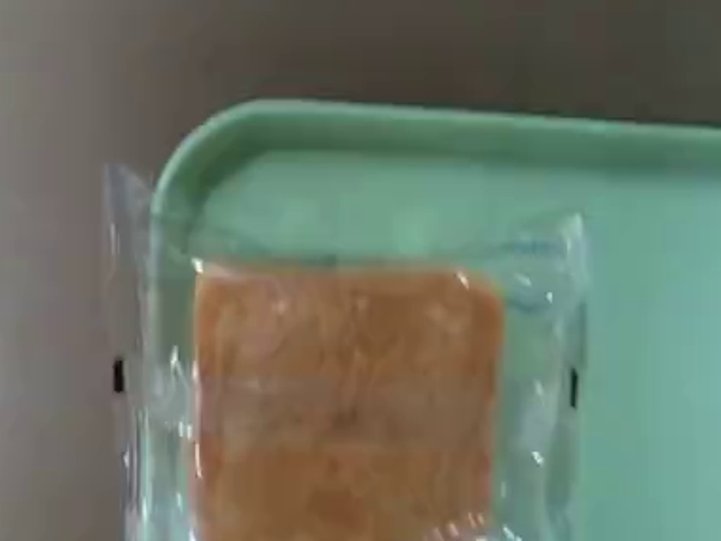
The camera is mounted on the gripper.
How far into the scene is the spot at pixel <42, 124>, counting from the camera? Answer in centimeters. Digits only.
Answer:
20.2
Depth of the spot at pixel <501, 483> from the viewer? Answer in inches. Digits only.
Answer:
8.9
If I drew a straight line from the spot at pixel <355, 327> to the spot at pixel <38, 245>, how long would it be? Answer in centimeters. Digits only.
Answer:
10.2
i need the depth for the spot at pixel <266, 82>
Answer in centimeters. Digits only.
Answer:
20.6
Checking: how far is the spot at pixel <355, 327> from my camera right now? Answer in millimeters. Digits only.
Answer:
165
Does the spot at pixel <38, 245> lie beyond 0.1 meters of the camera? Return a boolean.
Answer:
true
